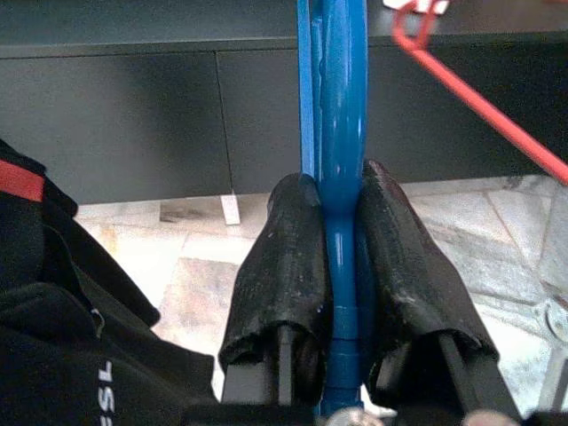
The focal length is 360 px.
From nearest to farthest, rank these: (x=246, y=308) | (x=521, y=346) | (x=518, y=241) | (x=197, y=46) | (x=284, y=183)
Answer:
(x=246, y=308), (x=284, y=183), (x=197, y=46), (x=521, y=346), (x=518, y=241)

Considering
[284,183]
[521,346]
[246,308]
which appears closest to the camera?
[246,308]

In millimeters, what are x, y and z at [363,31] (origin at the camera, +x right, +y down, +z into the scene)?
(16, -35, 70)

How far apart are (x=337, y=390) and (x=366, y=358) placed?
0.011m

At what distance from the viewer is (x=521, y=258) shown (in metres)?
0.951

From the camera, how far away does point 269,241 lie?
0.222 ft

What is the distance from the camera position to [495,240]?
98.5 cm

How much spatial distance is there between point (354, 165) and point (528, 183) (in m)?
1.305

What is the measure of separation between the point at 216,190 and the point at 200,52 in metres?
0.303

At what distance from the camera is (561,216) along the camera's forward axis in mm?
1045

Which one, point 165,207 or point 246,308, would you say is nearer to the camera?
point 246,308

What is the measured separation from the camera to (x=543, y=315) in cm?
56.3

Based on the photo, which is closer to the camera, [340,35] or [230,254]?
[340,35]

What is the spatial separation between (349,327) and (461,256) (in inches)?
39.50

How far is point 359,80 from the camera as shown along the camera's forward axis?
69 millimetres

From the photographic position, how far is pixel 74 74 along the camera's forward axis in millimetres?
492

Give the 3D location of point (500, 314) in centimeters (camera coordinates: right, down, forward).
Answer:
(52.1, 25.0, 84.6)

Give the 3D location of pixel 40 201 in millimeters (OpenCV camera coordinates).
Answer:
(-156, -6, 230)

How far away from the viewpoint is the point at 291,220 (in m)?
0.071

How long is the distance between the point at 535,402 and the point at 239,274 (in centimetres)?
92.0

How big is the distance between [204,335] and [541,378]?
738 mm

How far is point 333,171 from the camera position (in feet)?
0.236

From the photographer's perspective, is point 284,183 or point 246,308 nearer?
point 246,308
